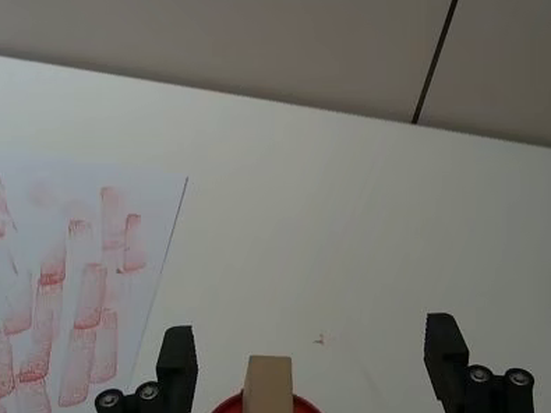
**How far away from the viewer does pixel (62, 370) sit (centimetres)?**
~27.1 centimetres

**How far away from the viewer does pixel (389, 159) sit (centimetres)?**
~40.0 centimetres

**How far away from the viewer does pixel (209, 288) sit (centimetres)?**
~31.3 centimetres

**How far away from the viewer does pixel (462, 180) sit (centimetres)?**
~39.4 centimetres

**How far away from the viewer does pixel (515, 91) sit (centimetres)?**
~43.4 centimetres

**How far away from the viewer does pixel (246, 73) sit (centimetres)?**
~45.2 centimetres

